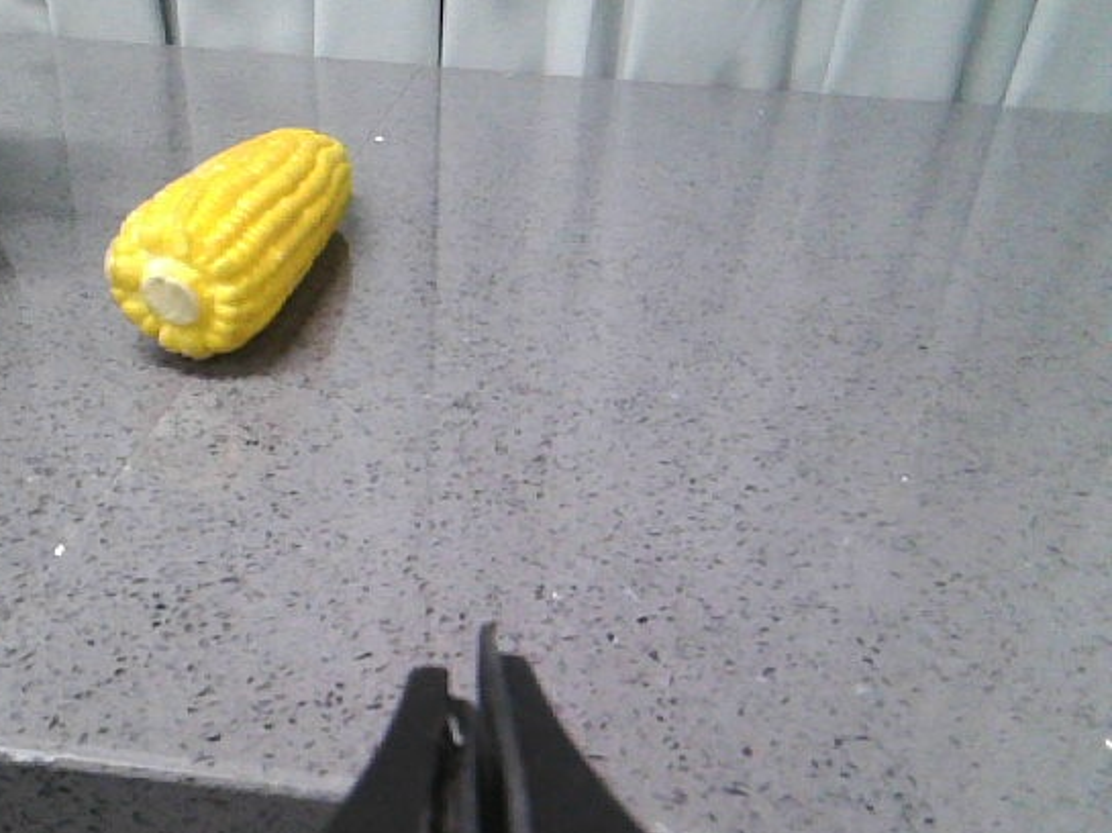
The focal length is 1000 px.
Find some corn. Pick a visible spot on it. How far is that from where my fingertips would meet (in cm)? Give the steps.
Where the fingertips would meet: at (478, 740), depth ~ 11.7 cm
Corn: at (207, 258), depth ~ 29.1 cm
Forward = object depth - fingertip depth = 29.1 - 11.7 = 17.4 cm
Right of the fingertips ~ -7.4 cm
Down from the fingertips ~ -9.1 cm
Straight-line distance = sqrt(forward**2 + right**2 + down**2) = sqrt(17.4**2 + (-7.4)**2 + (-9.1)**2) = 21.0 cm
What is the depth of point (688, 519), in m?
0.26
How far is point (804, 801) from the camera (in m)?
0.18
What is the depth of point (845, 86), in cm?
69.6
